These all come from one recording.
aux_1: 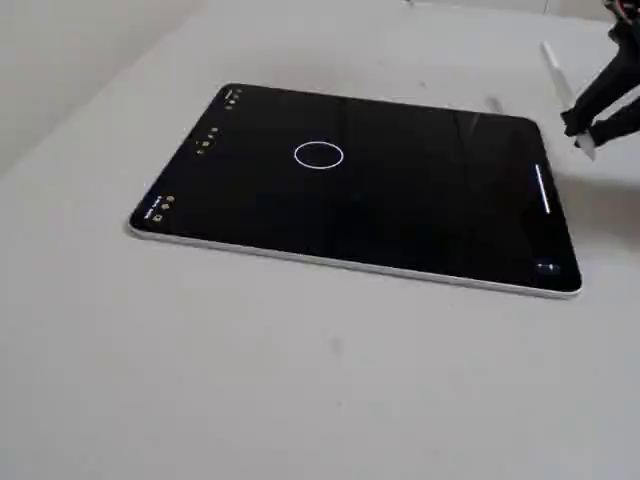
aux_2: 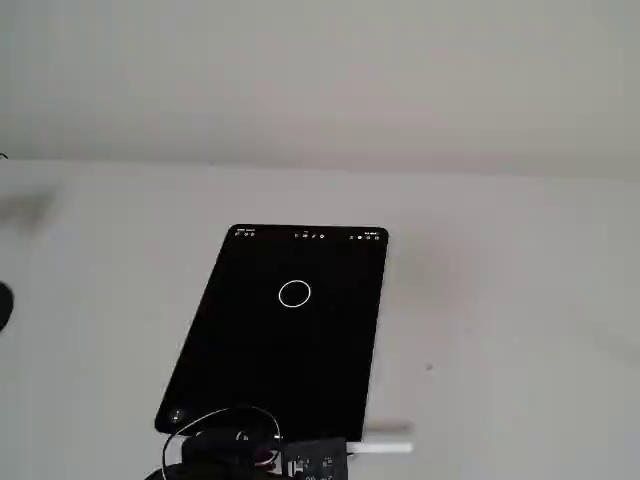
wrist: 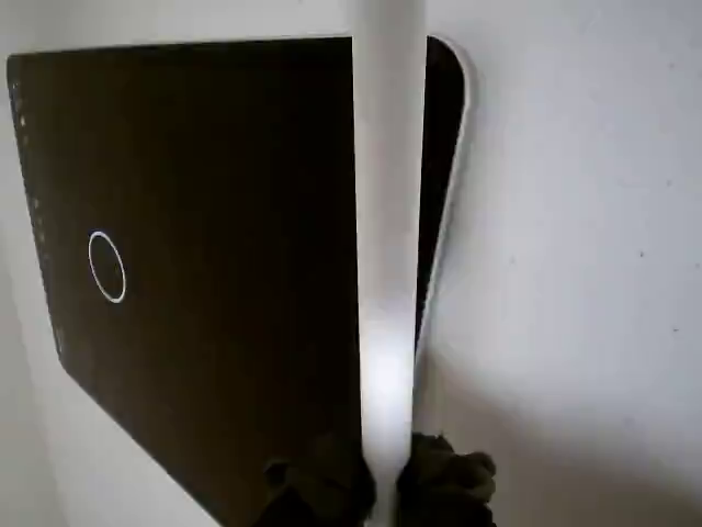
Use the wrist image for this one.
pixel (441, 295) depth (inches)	4
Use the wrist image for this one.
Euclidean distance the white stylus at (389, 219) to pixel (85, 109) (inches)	7
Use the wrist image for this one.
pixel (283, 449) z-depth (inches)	5
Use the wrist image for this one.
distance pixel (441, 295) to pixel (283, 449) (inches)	3
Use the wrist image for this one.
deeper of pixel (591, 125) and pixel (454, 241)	pixel (454, 241)
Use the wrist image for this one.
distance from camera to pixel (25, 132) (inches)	9
